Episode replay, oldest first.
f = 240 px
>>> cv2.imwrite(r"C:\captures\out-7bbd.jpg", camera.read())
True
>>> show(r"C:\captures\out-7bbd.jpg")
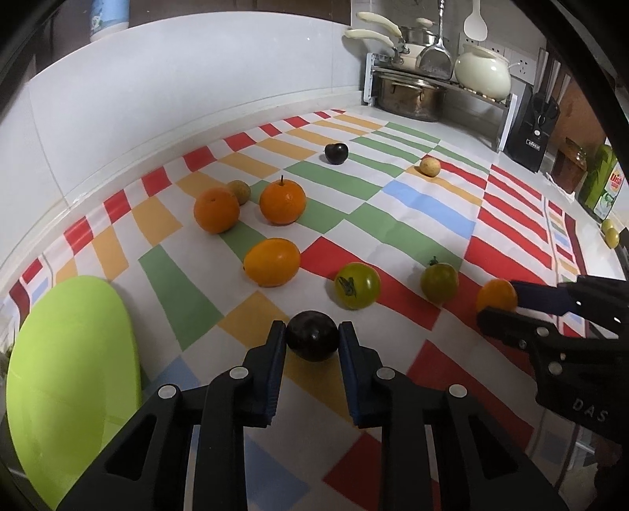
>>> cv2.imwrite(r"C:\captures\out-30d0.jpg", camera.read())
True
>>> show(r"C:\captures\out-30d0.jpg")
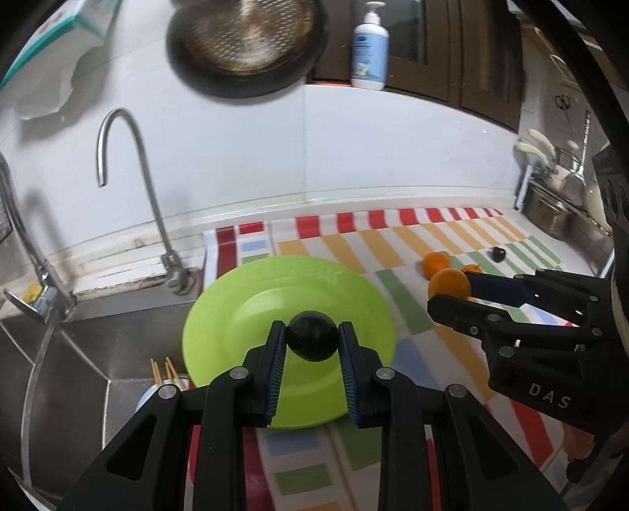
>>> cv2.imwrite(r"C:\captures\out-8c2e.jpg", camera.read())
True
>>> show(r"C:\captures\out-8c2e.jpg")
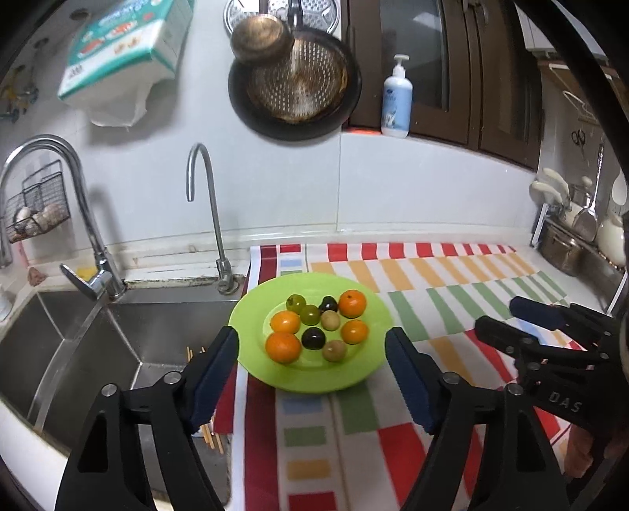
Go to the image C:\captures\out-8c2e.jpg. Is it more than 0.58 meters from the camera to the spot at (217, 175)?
No
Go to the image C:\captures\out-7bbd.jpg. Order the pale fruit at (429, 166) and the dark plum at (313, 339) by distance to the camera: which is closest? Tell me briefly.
Going with the dark plum.
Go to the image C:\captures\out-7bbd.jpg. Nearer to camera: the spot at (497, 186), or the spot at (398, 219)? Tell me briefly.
Going with the spot at (398, 219).
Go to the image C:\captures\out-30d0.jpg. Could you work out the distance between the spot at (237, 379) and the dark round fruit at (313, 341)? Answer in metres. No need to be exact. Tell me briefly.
Somewhere around 0.05 meters.
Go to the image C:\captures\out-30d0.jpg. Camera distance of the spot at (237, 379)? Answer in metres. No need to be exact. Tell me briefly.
I'd estimate 0.07 meters.
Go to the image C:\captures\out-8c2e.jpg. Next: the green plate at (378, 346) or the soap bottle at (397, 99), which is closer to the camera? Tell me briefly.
It's the green plate.
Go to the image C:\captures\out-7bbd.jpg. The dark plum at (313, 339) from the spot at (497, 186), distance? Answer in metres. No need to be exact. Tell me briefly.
About 0.38 meters apart.
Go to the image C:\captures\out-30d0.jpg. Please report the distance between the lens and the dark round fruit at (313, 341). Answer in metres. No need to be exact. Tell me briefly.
Maybe 0.11 meters.
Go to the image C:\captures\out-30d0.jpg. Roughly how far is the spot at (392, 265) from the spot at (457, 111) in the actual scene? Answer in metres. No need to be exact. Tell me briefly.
About 0.38 meters apart.
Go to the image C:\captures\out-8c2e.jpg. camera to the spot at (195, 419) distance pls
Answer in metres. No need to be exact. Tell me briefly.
0.06 meters, roughly.
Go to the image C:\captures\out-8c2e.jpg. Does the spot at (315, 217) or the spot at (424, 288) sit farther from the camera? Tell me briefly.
The spot at (315, 217), it's more distant.
